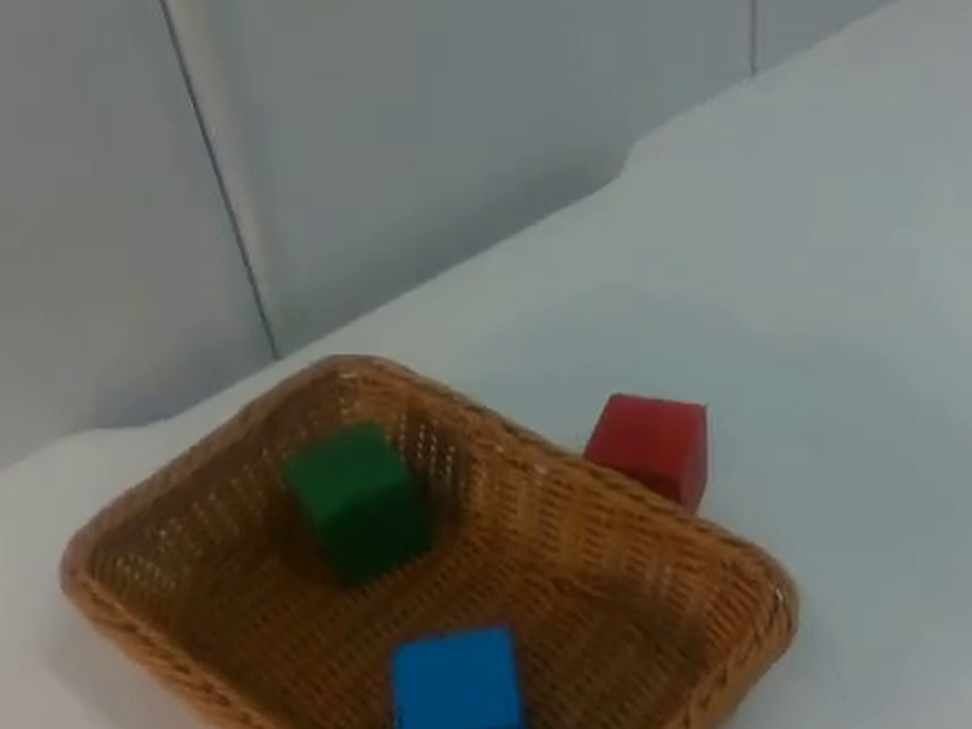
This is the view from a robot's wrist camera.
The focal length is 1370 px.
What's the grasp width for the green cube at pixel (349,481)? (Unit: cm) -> 5.0 centimetres
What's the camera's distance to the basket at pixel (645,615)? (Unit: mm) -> 609 millimetres
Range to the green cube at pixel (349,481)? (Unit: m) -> 0.633 metres
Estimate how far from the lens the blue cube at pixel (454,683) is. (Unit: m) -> 0.540 metres
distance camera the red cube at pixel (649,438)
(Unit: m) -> 0.647 metres
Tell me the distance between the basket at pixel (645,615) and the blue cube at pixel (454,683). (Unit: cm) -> 10.9 centimetres
